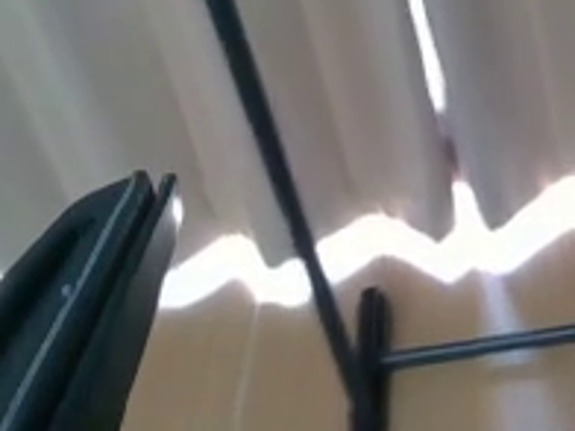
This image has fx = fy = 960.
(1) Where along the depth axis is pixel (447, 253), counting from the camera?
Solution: Along the camera's viewing axis, pixel (447, 253) is 120.3 cm out.
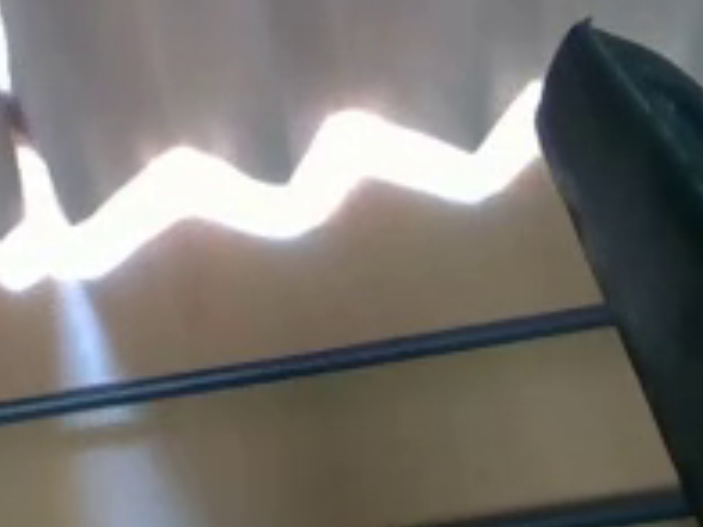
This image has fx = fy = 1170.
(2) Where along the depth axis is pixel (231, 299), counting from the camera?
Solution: Along the camera's viewing axis, pixel (231, 299) is 104.0 cm out.
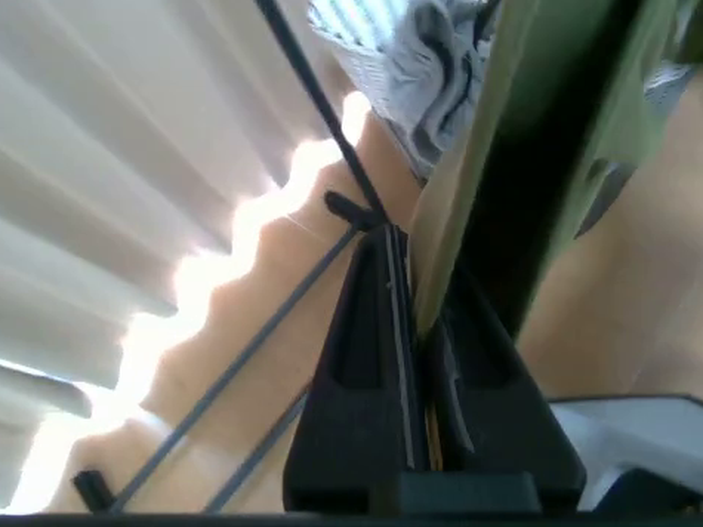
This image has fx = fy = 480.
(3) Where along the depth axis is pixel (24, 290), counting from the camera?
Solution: Along the camera's viewing axis, pixel (24, 290) is 82.0 cm out.
